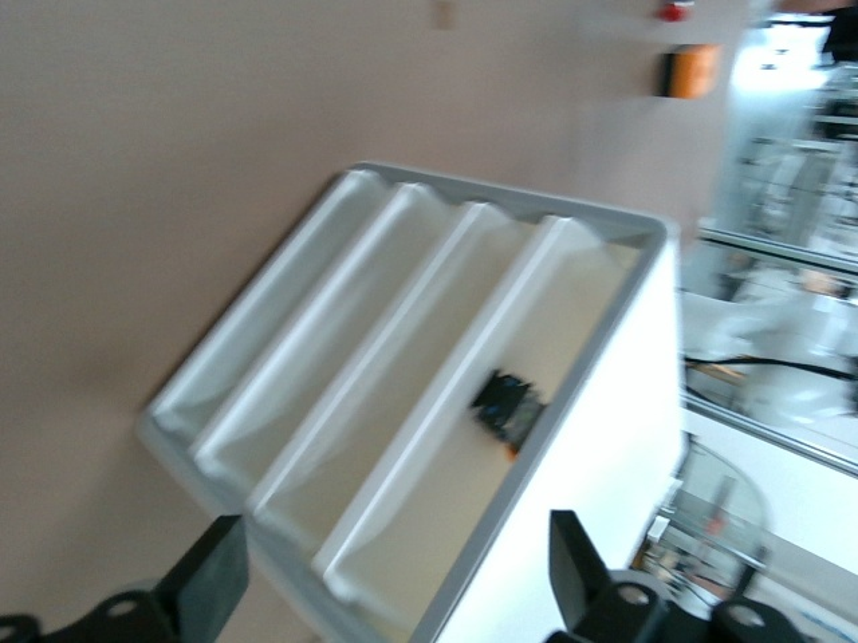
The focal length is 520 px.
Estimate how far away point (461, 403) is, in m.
0.317
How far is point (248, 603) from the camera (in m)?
0.541
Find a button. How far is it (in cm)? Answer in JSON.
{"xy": [506, 407], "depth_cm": 32.7}
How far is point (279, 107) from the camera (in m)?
0.392
